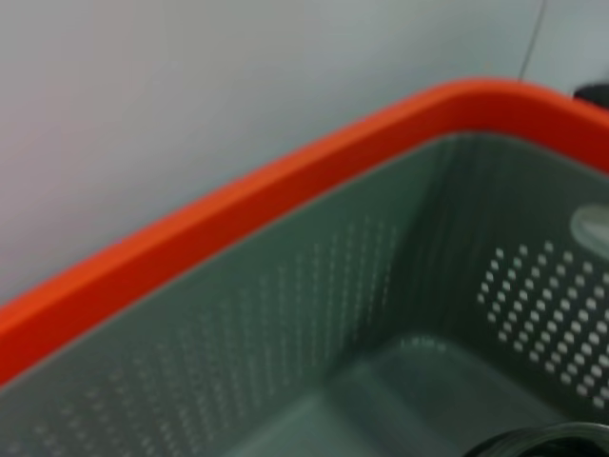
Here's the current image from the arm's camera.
### which of point x=272, y=314 and point x=119, y=259 does the camera see from farther away
point x=272, y=314

### I want to know how far point x=237, y=375 is from point x=579, y=77.
~42.7 cm

### Does the camera see point x=579, y=77 at a greater distance than point x=74, y=408?
yes

### Tell me how far into the scene point x=171, y=368 sits, measured from the camera.
~24.3 cm

### Distance of point x=237, y=375 from the lens?
~28.4 cm

### Depth estimate for point x=483, y=21, please.
~34.7 cm

